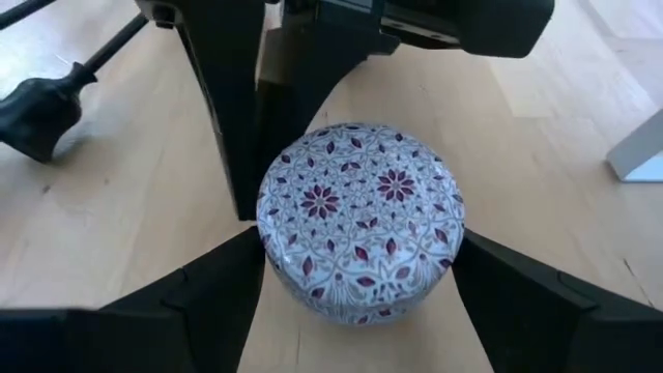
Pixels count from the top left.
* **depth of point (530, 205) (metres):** 0.153
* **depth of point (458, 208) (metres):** 0.090
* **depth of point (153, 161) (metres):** 0.156
